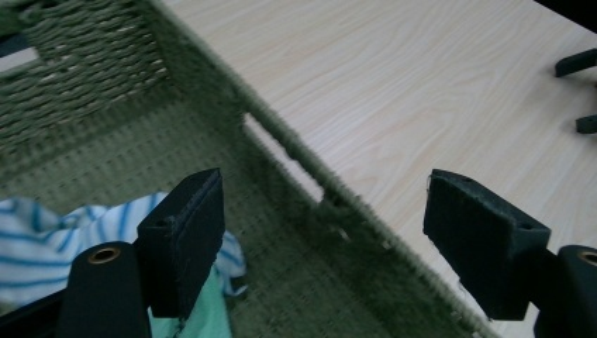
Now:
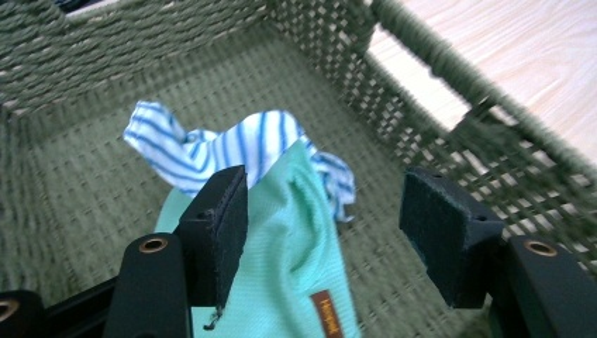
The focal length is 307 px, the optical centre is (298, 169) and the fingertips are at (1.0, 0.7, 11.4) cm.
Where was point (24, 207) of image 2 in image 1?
out of view
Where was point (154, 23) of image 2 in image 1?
[34, 95]
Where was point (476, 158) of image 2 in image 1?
[343, 230]
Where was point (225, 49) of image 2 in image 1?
[124, 113]
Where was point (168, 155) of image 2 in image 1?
[14, 262]
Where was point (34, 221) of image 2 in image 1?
out of view
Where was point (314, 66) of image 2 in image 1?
[214, 128]
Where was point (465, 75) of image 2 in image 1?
[310, 163]
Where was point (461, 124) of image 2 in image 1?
[322, 202]
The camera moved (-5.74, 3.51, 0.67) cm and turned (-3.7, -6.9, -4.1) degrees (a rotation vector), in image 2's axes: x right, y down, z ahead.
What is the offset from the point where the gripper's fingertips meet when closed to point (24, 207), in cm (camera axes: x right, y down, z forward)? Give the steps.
Match in image 1: out of view, so can't triangulate
Estimated depth ≈ 20.9 cm
Right of the camera ≈ -18.9 cm
Down from the camera ≈ 2.7 cm
From the fingertips = (right, down, depth) - fingertips = (-18.9, 2.7, 20.9) - (1.0, 0.7, 11.4) = (-19.9, 2.0, 9.5) cm
Would closing now pinch that exact spot? no
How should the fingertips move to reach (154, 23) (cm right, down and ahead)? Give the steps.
Match in image 1: (34, 95)
Lens distortion: small
With the camera's turn undone = (34, 95) rotated by (3.7, 6.9, 4.1) degrees = (94, 65)
Shift in x = 94 - 154 = -60 px
Pixels from centre = 94 - 298 = -204 px
Depth = (focal length × move right - pixels from centre × move ahead) / shift = (307 × (-5.74) - (-204) × 0.67) / (-60) = (-1762.18 - (-136.68)) / (-60) = -1625.5 / (-60) = 27.1 cm
Right of the camera ≈ -12.9 cm
Down from the camera ≈ -13.0 cm
From the fingertips = (right, down, depth) - fingertips = (-12.9, -13.0, 27.1) - (1.0, 0.7, 11.4) = (-13.9, -13.7, 15.7) cm
Would closing now pinch that exact spot? no
